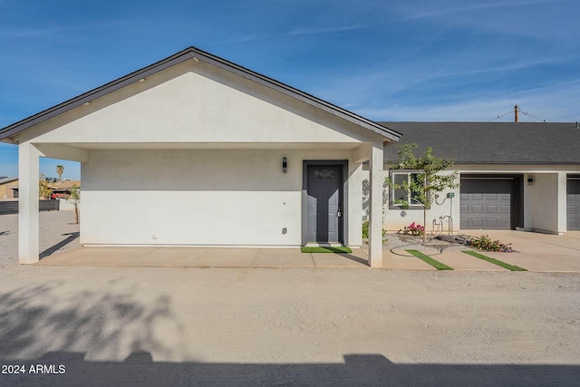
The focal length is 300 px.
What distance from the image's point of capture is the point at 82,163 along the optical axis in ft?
28.2

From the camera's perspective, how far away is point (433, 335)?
144 inches

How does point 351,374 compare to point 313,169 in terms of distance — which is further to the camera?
point 313,169

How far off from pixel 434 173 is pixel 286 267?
18.9 ft

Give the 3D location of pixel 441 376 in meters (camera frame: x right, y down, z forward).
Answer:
(1.45, 1.74, 2.85)

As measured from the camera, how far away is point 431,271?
6.44 metres

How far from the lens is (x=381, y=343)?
3.48m

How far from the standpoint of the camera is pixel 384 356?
3.20 meters

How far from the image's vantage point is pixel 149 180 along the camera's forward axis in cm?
868

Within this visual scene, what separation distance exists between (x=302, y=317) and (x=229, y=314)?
1.03 metres

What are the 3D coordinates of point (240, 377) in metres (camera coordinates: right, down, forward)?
(-0.47, 1.73, 2.82)

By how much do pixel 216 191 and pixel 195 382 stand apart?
6267 mm

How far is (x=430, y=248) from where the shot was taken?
8727 millimetres

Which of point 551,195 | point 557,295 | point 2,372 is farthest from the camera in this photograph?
point 551,195

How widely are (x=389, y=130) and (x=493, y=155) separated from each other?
8.05 m

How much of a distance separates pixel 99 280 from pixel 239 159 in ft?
14.6

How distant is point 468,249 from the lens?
8680mm

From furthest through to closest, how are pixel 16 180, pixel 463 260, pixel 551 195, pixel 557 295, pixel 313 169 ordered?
pixel 16 180, pixel 551 195, pixel 313 169, pixel 463 260, pixel 557 295

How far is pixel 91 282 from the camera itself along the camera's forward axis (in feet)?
18.4

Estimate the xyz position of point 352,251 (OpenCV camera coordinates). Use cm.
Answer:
(172, 158, 816)

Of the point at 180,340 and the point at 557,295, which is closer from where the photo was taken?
the point at 180,340

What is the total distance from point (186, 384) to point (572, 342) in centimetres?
432

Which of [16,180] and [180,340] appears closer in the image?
[180,340]
